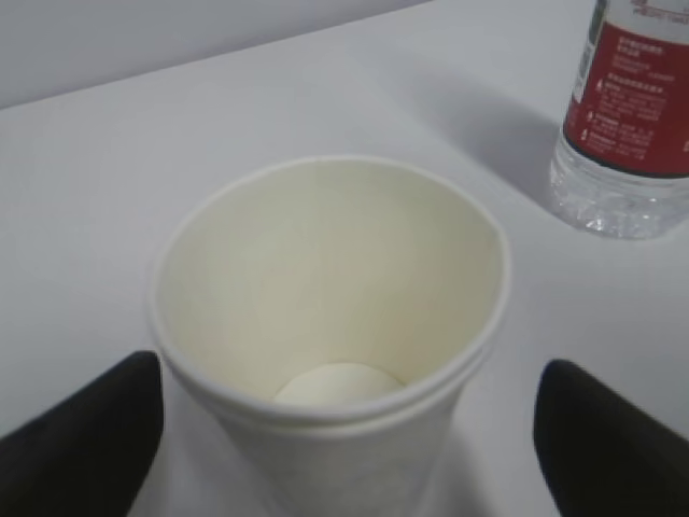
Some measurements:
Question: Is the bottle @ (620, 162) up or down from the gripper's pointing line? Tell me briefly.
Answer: It's up in the gripper's frame.

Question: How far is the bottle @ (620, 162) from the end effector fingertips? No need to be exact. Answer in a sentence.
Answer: The distance separating the bottle @ (620, 162) from the fingertips is 6 inches.

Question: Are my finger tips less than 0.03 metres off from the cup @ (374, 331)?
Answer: no

